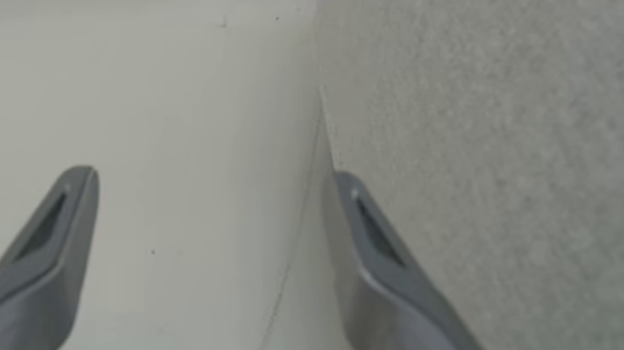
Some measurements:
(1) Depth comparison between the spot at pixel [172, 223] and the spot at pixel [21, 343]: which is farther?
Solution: spot at pixel [172, 223]
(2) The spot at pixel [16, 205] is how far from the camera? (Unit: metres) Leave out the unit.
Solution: 0.405
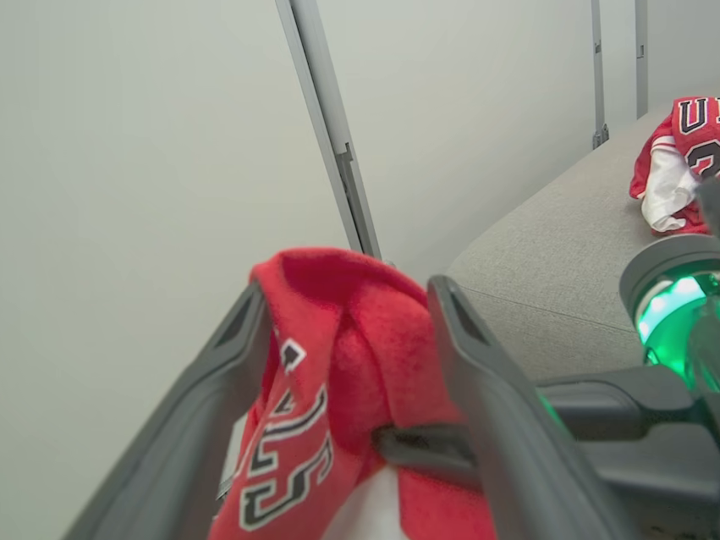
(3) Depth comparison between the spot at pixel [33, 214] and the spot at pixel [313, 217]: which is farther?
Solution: spot at pixel [313, 217]
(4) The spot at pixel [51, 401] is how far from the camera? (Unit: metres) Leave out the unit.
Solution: 0.513
